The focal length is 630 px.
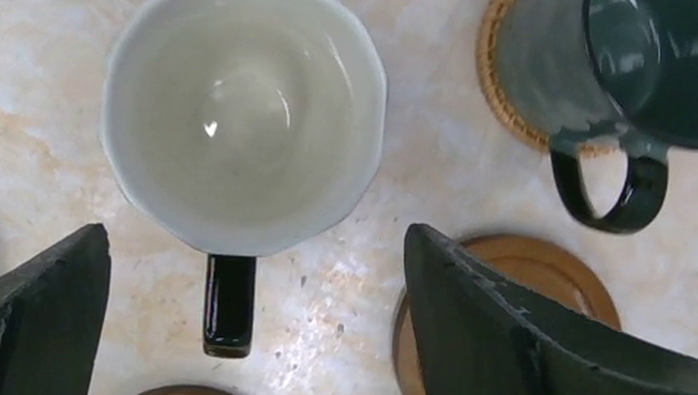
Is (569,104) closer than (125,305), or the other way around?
(569,104)

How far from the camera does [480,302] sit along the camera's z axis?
0.101 meters

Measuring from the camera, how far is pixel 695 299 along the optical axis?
0.342 meters

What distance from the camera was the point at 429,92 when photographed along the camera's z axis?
0.310 metres

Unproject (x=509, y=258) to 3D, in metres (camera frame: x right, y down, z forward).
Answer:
(0.075, 0.028, 0.314)

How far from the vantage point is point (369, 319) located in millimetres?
312

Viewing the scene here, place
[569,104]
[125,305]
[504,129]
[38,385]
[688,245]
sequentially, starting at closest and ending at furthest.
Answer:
1. [38,385]
2. [569,104]
3. [125,305]
4. [504,129]
5. [688,245]

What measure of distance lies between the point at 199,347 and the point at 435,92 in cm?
16.6

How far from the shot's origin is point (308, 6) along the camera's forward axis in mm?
177

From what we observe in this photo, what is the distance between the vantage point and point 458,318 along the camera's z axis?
112 millimetres

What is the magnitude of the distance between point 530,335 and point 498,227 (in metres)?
0.238

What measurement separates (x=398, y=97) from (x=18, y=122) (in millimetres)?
180

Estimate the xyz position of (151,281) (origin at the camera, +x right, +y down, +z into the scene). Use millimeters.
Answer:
(-93, 40, 293)

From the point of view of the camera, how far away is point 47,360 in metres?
0.101

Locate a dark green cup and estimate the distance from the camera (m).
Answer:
(678, 27), 0.294 m

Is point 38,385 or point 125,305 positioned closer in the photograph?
point 38,385

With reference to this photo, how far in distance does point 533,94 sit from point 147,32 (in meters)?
0.172

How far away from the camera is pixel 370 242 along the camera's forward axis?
310 millimetres
